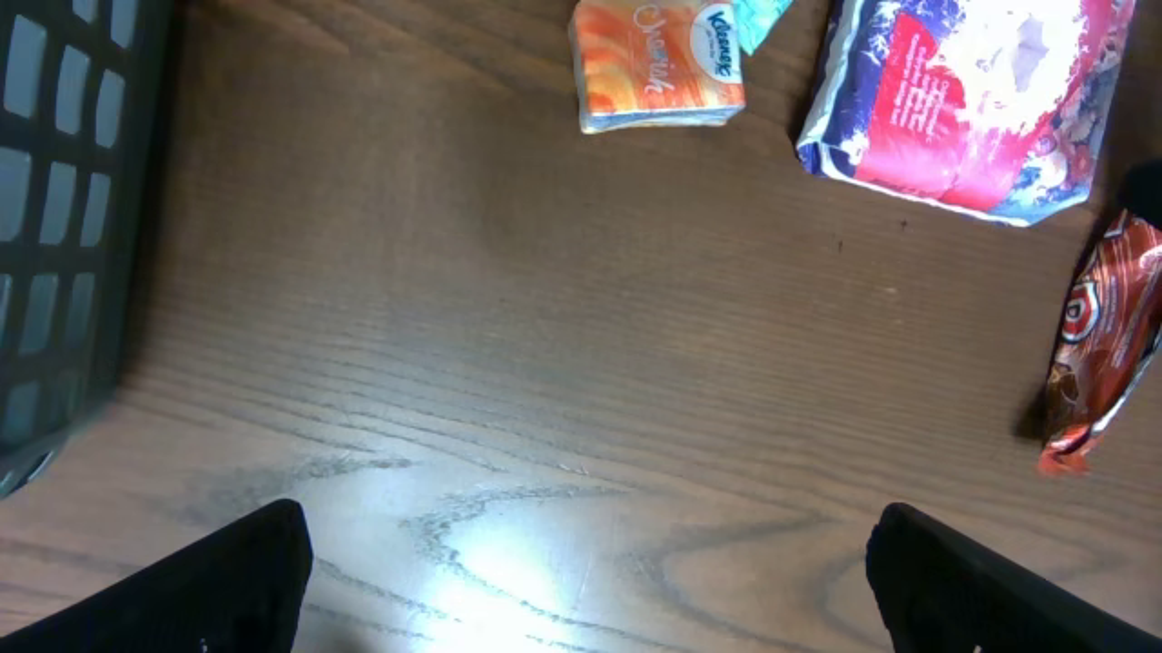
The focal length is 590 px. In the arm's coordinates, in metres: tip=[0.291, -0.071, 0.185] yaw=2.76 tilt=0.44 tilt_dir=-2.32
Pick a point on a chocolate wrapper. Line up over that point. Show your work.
Chocolate wrapper: pixel (1108, 343)
Going straight down, the gripper lands at: (514, 375)
Error right in the picture ≈ 0.326 m
Error up in the picture ≈ 0.017 m
Picture right, in the arm's axes = (cos(yaw), sin(yaw)) = (cos(2.76), sin(2.76)) = (-0.928, 0.372)
Picture up, in the arm's axes = (-sin(yaw), cos(yaw)) = (-0.372, -0.928)
Move = error right * picture right + error up * picture up = 0.326 * (-0.928, 0.372) + 0.017 * (-0.372, -0.928) = (-0.309, 0.105) m
Target = tip + move = (0.291, -0.071) + (-0.309, 0.105) = (-0.018, 0.034) m
Length of the move = sqrt((-0.309)^2 + 0.105^2) = 0.326 m
Lined up before the move (within 0.02 m)? 0.326 >= 0.02, so no
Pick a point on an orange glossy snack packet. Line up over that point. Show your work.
Orange glossy snack packet: pixel (656, 48)
Going straight down, the gripper lands at: (514, 375)
Error right in the picture ≈ 0.057 m
Error up in the picture ≈ 0.147 m
Picture right, in the arm's axes = (cos(yaw), sin(yaw)) = (cos(2.76), sin(2.76)) = (-0.928, 0.372)
Picture up, in the arm's axes = (-sin(yaw), cos(yaw)) = (-0.372, -0.928)
Move = error right * picture right + error up * picture up = 0.057 * (-0.928, 0.372) + 0.147 * (-0.372, -0.928) = (-0.108, -0.115) m
Target = tip + move = (0.291, -0.071) + (-0.108, -0.115) = (0.183, -0.186) m
Length of the move = sqrt((-0.108)^2 + (-0.115)^2) = 0.158 m
Lined up before the move (within 0.02 m)? 0.158 >= 0.02, so no
